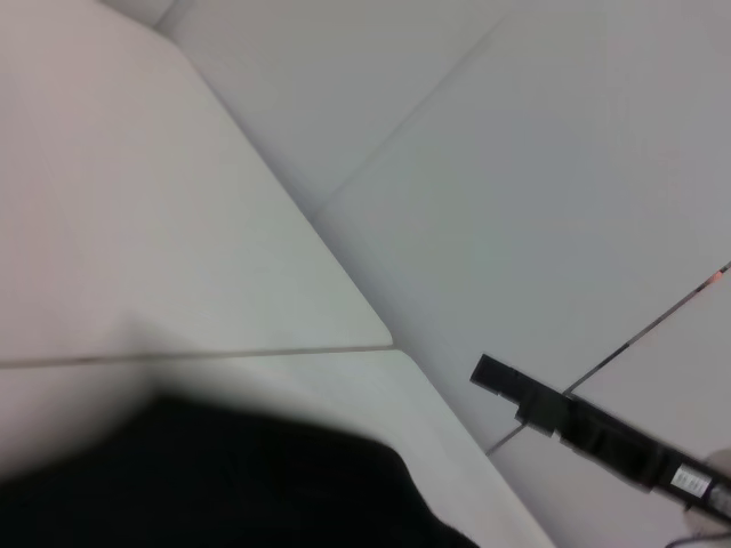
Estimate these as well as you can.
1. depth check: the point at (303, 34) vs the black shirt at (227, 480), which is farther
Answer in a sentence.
As for the point at (303, 34) and the black shirt at (227, 480), the farther away is the point at (303, 34).
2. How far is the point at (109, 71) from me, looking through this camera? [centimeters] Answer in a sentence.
The point at (109, 71) appears at a camera distance of 77.4 centimeters.
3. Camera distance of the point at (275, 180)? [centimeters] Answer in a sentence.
Looking through the camera, the point at (275, 180) is about 93.0 centimeters away.
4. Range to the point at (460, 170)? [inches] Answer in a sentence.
Along the camera's viewing axis, the point at (460, 170) is 33.4 inches out.
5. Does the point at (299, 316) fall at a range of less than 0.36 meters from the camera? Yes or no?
No.
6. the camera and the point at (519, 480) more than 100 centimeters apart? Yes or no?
No.
